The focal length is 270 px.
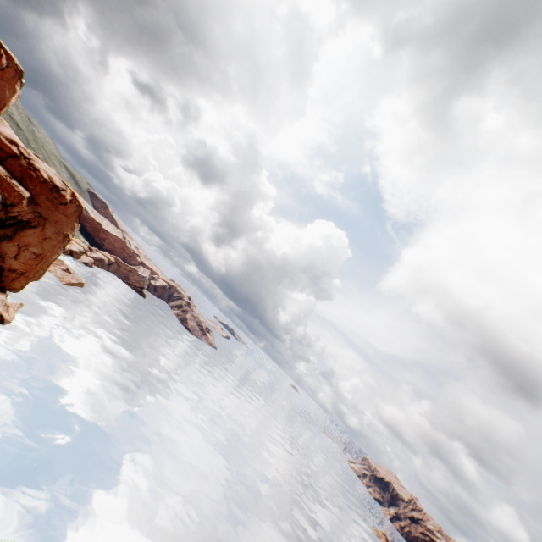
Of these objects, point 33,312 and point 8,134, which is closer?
point 8,134

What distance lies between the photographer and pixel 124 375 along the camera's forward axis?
5281 cm

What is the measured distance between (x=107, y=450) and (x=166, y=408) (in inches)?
823

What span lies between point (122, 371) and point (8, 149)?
137ft

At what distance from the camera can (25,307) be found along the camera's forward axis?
46375mm

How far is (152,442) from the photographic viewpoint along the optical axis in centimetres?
4266

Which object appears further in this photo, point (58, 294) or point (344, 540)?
point (344, 540)

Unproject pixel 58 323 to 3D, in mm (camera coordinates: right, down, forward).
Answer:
(-39238, 9790, 50125)

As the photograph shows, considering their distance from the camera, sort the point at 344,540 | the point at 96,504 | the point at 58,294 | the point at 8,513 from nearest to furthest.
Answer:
the point at 8,513, the point at 96,504, the point at 58,294, the point at 344,540

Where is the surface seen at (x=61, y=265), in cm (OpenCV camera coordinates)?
(-5516, -145, 7131)

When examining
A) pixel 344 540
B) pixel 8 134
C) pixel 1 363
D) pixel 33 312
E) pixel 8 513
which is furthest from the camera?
pixel 344 540

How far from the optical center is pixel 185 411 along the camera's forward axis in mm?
60344

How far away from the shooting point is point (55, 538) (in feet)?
74.6

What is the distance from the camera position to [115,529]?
1069 inches

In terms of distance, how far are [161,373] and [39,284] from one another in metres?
32.7

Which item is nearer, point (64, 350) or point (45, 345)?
point (45, 345)

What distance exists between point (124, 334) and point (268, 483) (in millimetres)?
50256

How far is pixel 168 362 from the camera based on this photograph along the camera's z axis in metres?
76.9

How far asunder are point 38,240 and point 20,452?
34.3 m

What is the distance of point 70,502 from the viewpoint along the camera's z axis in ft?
85.4

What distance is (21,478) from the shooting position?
24469 mm

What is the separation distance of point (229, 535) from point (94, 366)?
3397 cm

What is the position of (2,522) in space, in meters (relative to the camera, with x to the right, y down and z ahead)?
(-20.77, 19.47, 20.94)
